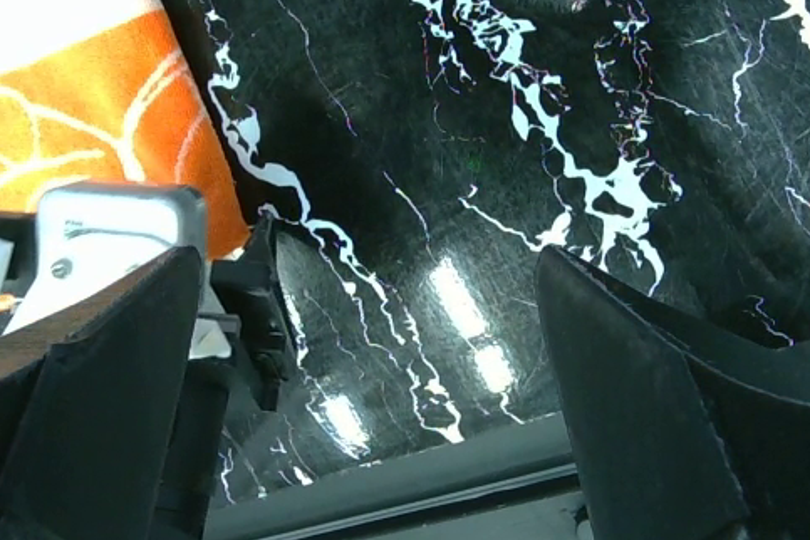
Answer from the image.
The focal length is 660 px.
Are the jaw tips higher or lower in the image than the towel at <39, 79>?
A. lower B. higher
A.
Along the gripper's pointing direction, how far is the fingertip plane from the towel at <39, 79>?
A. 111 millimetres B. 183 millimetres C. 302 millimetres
B.
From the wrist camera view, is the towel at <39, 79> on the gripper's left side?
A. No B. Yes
B.
